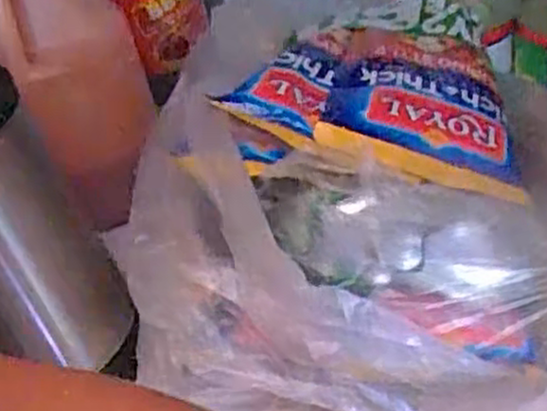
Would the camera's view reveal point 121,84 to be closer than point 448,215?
No

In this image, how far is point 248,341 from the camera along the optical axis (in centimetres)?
48.0

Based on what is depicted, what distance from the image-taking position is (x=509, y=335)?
1.566 feet

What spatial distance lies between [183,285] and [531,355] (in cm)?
23.7

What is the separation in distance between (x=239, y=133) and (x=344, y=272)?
0.117m

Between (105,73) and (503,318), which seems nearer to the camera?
(503,318)

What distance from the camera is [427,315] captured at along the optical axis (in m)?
0.474

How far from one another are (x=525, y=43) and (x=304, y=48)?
234mm

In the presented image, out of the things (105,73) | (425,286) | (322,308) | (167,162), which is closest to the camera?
(322,308)

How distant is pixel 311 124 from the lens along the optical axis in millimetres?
503

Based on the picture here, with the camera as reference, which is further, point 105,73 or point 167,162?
point 105,73

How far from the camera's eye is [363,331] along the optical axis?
452mm

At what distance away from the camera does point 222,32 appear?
0.785 metres

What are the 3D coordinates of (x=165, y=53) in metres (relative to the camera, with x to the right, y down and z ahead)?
(-0.114, -0.161, 0.825)

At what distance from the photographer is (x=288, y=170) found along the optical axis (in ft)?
1.629

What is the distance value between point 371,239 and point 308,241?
4.1cm

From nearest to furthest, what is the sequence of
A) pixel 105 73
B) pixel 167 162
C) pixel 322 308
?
1. pixel 322 308
2. pixel 167 162
3. pixel 105 73

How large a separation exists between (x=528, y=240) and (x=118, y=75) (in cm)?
35.3

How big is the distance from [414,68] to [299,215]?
0.151m

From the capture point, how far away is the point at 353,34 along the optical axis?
62.7 cm

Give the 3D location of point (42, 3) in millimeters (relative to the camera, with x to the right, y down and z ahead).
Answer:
(-181, -159, 620)

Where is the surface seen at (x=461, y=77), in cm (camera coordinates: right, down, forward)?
(14.1, -9.6, 56.1)

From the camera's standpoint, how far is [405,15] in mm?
634
